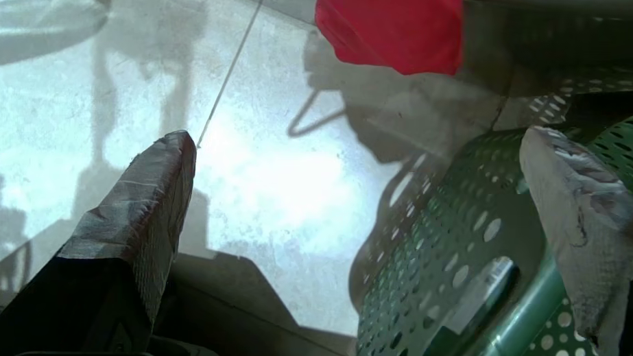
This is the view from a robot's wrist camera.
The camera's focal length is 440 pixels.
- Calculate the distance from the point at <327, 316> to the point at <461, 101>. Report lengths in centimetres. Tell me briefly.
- As the crow flies, the point at <327, 316> to the point at <461, 101> is 33.3 centimetres.
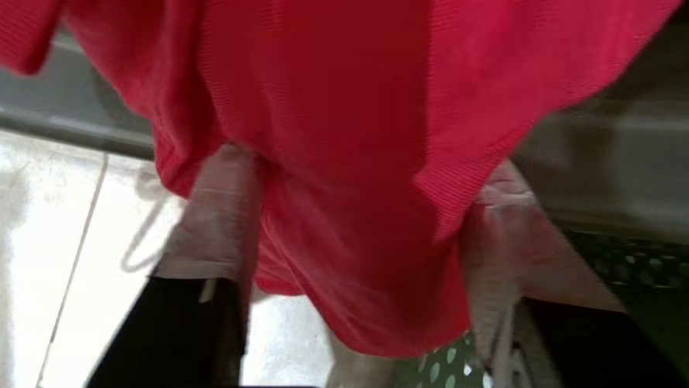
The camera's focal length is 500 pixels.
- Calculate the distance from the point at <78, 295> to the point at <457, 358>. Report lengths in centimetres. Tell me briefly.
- As the crow flies, the point at <78, 295> to the point at <457, 358> is 31.5 centimetres.
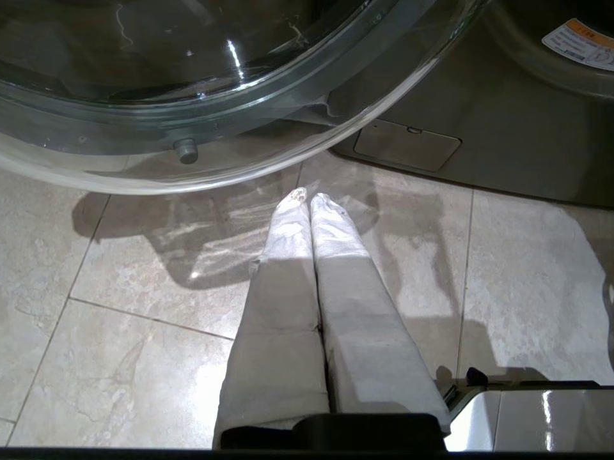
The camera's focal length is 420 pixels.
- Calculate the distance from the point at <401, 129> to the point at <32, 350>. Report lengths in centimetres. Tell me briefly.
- As the crow flies, the point at <401, 129> to the point at <32, 350> is 70.5 centimetres.
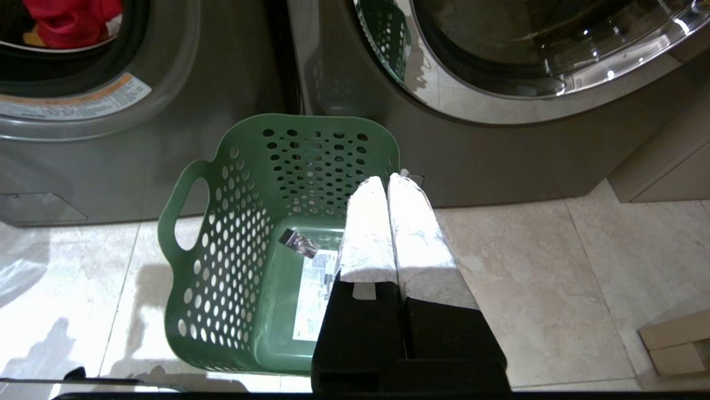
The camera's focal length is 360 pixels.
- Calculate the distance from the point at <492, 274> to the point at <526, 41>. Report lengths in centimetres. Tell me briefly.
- As the crow flies, the point at <492, 274> to the point at <526, 41> is 47.4 centimetres.
